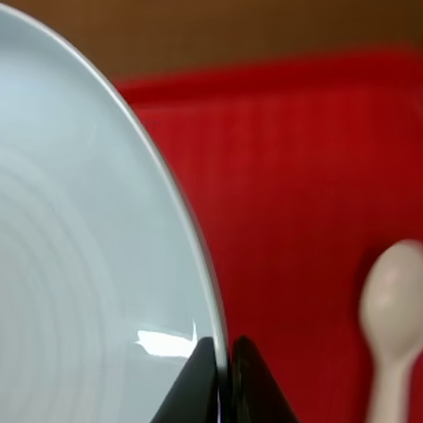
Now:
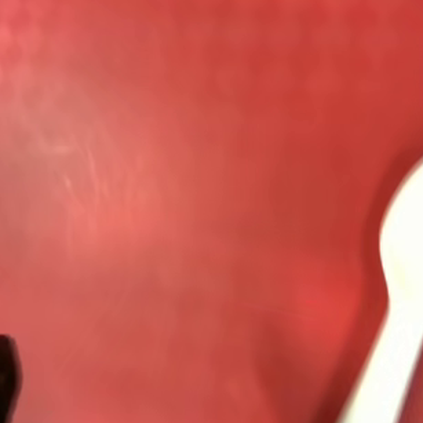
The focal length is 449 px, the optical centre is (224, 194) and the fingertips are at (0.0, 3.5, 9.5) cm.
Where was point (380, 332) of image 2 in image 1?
[374, 378]
